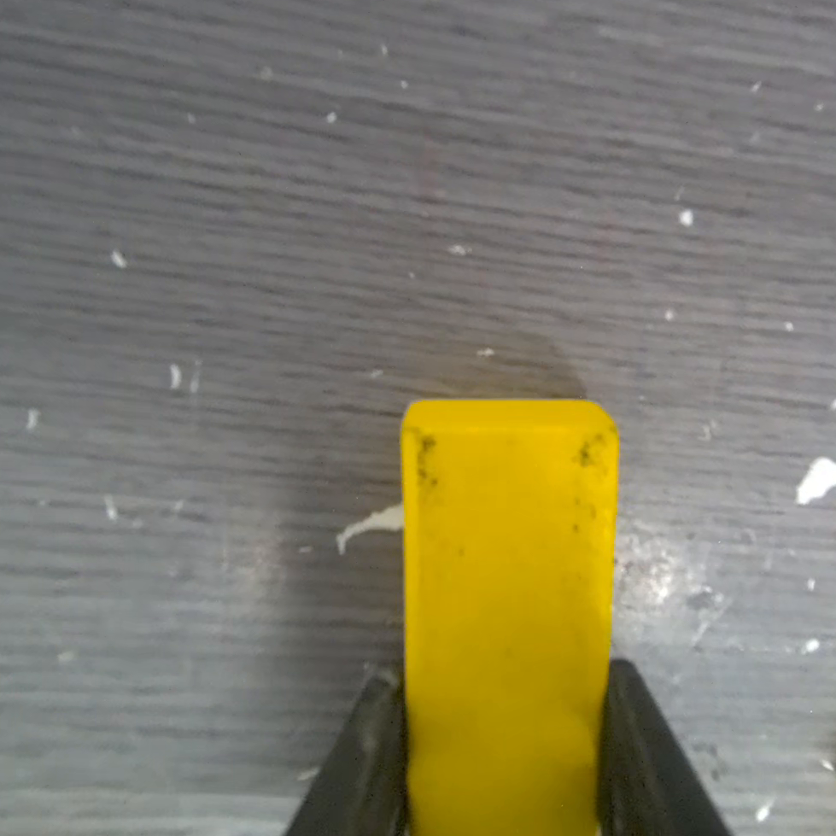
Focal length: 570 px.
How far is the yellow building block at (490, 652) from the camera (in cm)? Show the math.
True size ~ 2.7 cm
Opposite edges: (406, 652), (609, 652)
Size in the image = 609 - 406 = 203 px
Distance from the camera = focal length * true size / size in the image = 570 * 2.7 / 203 = 7.6 cm
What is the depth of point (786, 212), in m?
0.088
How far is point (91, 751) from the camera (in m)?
0.091
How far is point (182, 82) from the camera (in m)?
0.076
